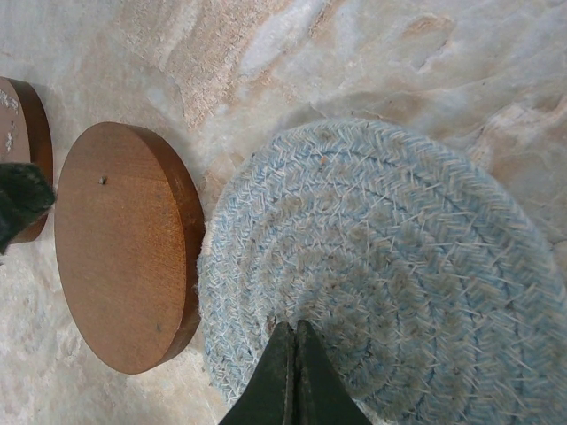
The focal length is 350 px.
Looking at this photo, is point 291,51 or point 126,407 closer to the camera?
point 291,51

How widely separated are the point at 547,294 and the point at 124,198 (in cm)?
13.8

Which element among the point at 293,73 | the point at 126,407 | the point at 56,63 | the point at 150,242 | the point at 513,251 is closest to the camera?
the point at 513,251

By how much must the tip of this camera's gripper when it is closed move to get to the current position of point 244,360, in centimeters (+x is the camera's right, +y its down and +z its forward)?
(-1.5, 1.3, 1.6)

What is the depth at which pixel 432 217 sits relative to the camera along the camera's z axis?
7.5 centimetres

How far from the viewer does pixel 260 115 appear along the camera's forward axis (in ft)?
0.359

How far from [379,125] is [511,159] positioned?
0.028 m

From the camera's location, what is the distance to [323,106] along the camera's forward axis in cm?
9.6

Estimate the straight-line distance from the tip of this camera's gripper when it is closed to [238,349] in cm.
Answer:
2.7

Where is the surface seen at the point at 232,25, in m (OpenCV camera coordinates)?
(-0.018, -0.062, 0.114)

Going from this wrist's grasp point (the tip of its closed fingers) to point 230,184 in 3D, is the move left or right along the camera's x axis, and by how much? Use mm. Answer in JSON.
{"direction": "left", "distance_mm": 20}

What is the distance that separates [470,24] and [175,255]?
0.351 ft

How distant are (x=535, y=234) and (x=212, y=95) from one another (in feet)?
0.339

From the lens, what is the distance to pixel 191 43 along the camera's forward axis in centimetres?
12.7

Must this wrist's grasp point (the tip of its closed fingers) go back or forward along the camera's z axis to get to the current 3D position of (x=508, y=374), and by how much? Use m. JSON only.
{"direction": "back", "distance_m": 0.027}

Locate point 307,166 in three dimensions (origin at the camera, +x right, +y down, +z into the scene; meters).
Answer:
(0.006, -0.012, 0.092)

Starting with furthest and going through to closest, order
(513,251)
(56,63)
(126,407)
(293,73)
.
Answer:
(56,63) → (126,407) → (293,73) → (513,251)

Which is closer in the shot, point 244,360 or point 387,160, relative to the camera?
point 387,160

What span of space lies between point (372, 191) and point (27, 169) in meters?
0.113

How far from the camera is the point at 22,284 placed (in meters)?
0.253

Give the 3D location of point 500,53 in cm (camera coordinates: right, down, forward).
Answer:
(4.4, -3.3, 7.1)

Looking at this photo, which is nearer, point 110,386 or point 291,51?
point 291,51

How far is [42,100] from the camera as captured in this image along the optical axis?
211 millimetres

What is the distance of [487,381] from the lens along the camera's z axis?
0.070 metres

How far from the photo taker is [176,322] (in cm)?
12.4

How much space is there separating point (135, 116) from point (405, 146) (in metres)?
0.121

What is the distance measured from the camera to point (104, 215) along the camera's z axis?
5.89 inches
